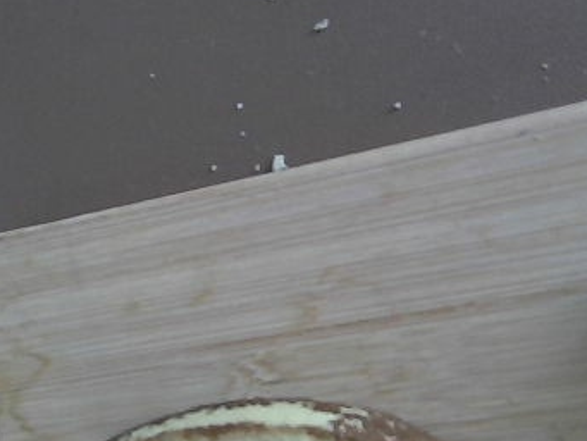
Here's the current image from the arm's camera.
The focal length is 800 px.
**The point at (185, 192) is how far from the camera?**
About 19.2 cm.

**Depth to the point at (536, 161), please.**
About 17.6 cm.

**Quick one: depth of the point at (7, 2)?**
About 21.9 cm.

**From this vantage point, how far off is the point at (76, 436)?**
About 19.9 cm.

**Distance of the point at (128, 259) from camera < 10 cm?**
Nope.

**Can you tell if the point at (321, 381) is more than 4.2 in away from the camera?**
Yep.

